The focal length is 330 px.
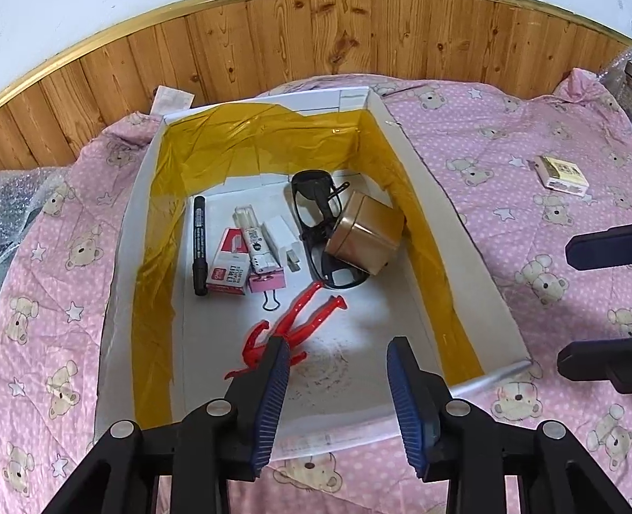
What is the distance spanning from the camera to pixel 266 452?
0.07 metres

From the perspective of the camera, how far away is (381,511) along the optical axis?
186 mm

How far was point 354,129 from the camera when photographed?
35.2cm

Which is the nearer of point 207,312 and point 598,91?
point 207,312

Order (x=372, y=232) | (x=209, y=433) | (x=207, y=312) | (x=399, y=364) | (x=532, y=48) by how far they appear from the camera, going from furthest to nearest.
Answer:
(x=532, y=48) > (x=207, y=312) > (x=372, y=232) > (x=399, y=364) > (x=209, y=433)

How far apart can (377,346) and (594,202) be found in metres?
0.40

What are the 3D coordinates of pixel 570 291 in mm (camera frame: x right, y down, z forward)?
(271, 36, 275)

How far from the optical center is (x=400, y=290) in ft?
0.98

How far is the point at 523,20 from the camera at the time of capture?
401mm

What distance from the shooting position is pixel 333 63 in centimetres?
46.1

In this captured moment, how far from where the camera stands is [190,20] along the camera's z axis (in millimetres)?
361

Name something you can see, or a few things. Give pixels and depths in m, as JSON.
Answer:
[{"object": "brown tin", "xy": [364, 240], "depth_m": 0.267}, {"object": "black marker", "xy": [199, 245], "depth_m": 0.327}, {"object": "white box", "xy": [466, 240], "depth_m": 0.180}, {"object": "pink binder clip", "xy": [266, 282], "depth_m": 0.302}, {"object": "red-and-white pack", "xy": [230, 272], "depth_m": 0.303}, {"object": "pink quilt", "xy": [552, 299], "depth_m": 0.273}]

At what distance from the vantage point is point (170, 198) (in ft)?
1.01

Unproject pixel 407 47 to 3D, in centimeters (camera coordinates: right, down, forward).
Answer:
(14.5, -34.6, 45.0)

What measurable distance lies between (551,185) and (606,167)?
0.20 m

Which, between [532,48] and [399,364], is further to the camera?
[532,48]

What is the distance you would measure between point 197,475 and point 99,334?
31.6cm

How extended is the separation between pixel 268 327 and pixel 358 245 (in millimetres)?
103
